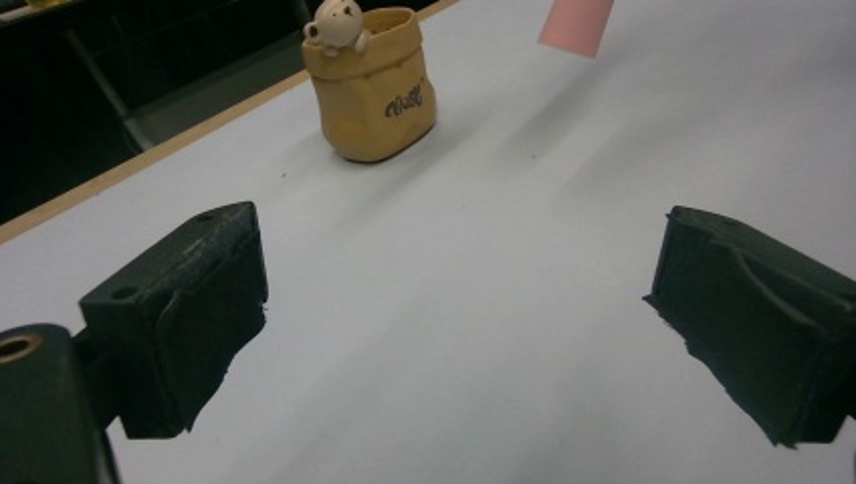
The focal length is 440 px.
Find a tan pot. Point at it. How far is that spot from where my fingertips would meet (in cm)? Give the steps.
Where the fingertips would meet: pixel (467, 267), depth ≈ 11.2 cm
Tan pot: pixel (372, 85), depth ≈ 26.9 cm
Forward = object depth - fingertip depth = 26.9 - 11.2 = 15.7 cm
Right of the fingertips ≈ -4.4 cm
Down from the fingertips ≈ -10.2 cm
Distance = sqrt(forward^2 + right^2 + down^2) = sqrt(15.7^2 + (-4.4)^2 + (-10.2)^2) = 19.2 cm
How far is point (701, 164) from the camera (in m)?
0.232
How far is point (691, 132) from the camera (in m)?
0.255
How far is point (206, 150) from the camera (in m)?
0.383
